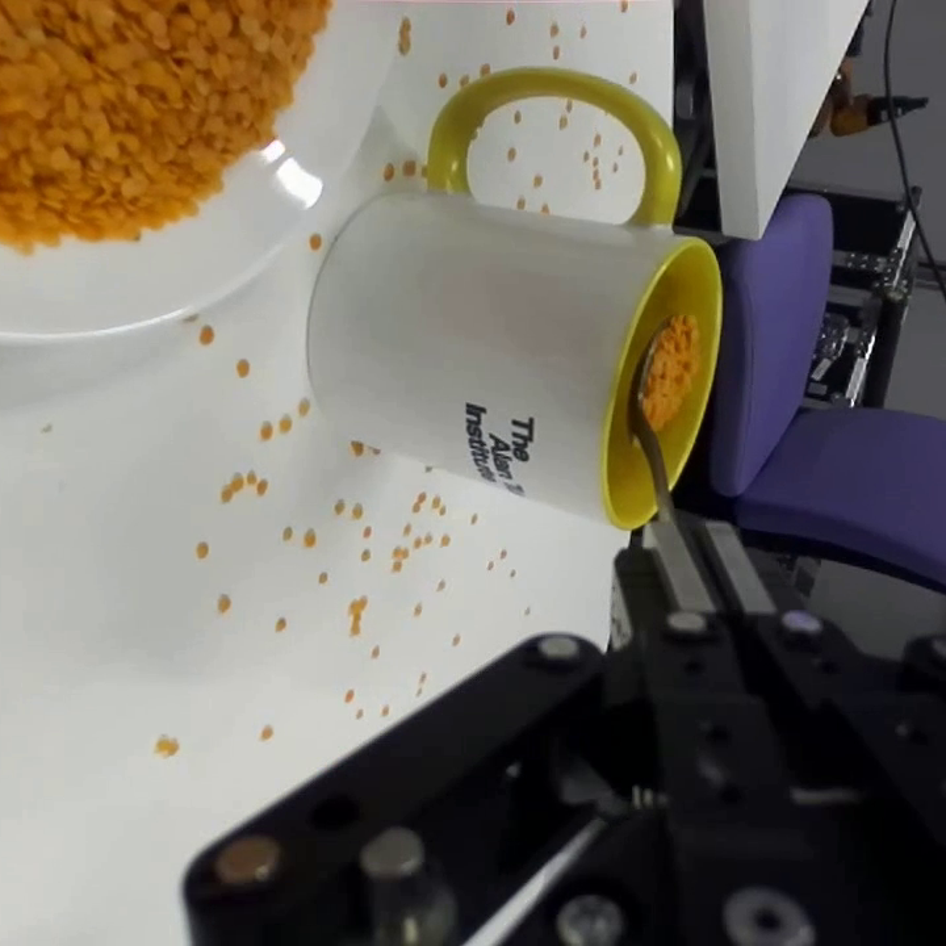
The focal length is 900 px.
If I'm looking through this camera, how far away is the upright white-and-yellow mug seen at 473,335? around 22.9 centimetres
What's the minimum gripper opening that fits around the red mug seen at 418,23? not found
